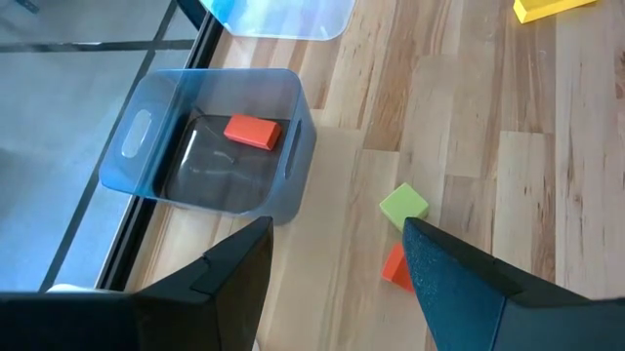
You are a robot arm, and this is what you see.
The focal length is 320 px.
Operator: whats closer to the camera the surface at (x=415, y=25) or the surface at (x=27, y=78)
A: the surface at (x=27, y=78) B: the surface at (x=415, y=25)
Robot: B
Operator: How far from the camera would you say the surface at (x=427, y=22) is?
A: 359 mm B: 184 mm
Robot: A
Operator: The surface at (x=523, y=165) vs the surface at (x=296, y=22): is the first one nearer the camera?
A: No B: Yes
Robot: B
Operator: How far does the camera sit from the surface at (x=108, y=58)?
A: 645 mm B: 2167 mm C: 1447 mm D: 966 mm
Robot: B
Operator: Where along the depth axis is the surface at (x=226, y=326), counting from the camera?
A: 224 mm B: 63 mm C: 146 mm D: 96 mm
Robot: B
